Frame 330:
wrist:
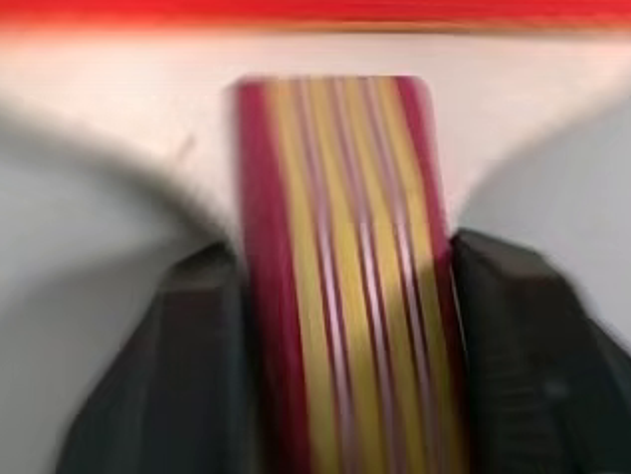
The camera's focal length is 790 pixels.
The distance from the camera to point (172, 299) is 0.076 m.
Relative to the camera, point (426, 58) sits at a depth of 0.107 m.
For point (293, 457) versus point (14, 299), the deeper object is point (14, 299).
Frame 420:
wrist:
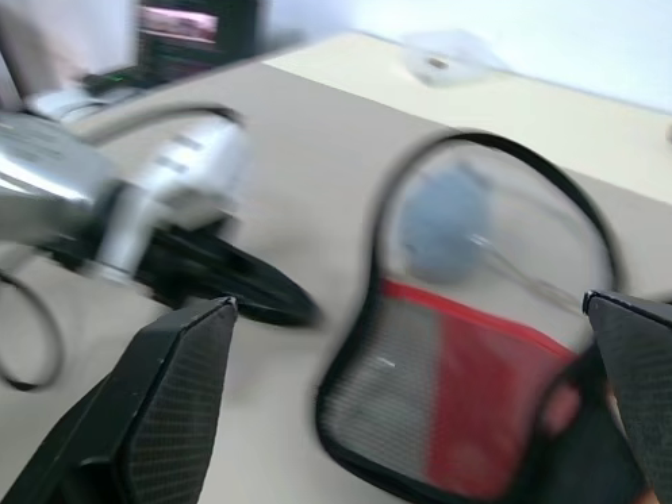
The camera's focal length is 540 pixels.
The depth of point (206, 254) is 0.322 m.
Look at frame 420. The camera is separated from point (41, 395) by 0.324 m.
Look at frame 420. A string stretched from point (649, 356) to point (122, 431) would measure 0.077 m.
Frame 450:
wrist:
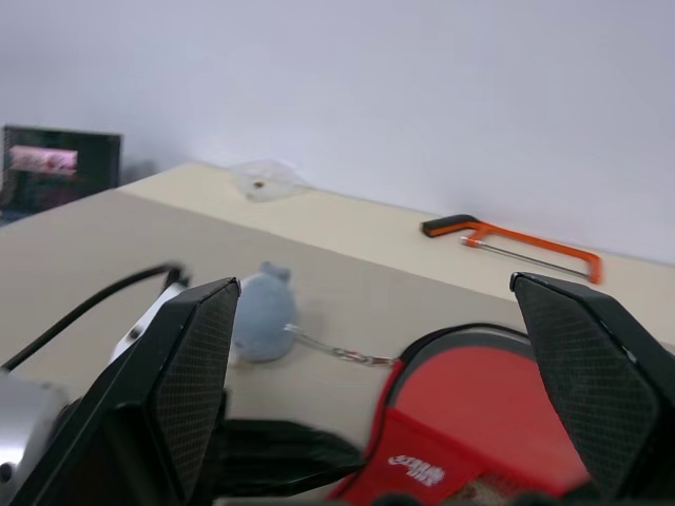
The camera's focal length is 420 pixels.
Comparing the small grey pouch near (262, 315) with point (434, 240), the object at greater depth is point (434, 240).
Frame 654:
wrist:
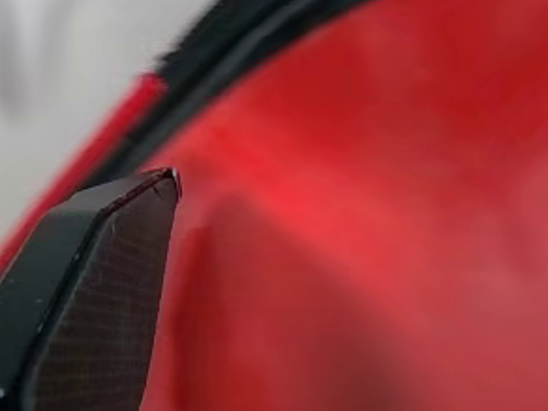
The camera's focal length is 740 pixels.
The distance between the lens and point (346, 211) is 0.111 m.
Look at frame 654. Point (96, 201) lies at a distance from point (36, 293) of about 0.017 m.
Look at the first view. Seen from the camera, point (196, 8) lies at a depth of 0.101 m.
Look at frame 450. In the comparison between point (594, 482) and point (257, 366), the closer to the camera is point (594, 482).
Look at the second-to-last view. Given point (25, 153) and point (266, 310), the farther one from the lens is point (25, 153).
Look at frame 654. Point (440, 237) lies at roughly 0.106 m from the camera.
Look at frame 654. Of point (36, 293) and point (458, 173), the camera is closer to point (36, 293).
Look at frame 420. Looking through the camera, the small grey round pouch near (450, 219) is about 0.371 m away.
